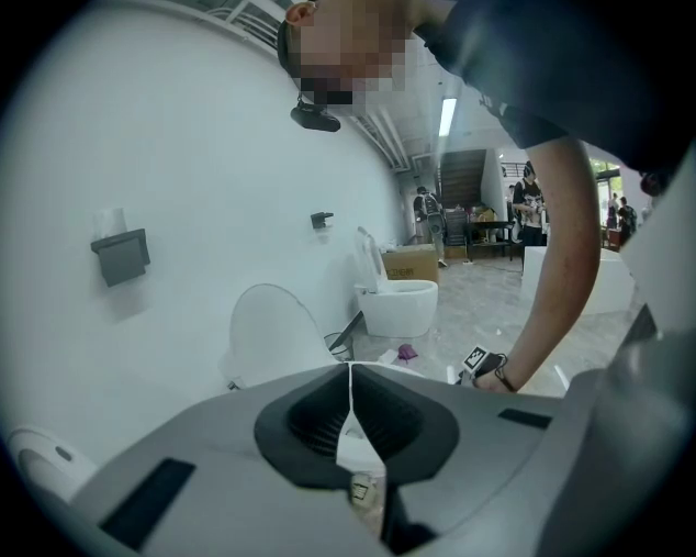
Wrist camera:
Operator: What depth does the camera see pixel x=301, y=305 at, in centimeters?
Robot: approx. 68.1 cm
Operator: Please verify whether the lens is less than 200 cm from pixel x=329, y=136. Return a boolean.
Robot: true
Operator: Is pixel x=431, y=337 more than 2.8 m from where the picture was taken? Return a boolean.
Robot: false
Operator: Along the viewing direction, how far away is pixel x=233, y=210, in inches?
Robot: approx. 26.1 in
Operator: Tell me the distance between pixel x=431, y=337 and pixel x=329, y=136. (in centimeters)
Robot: approx. 205.7 cm
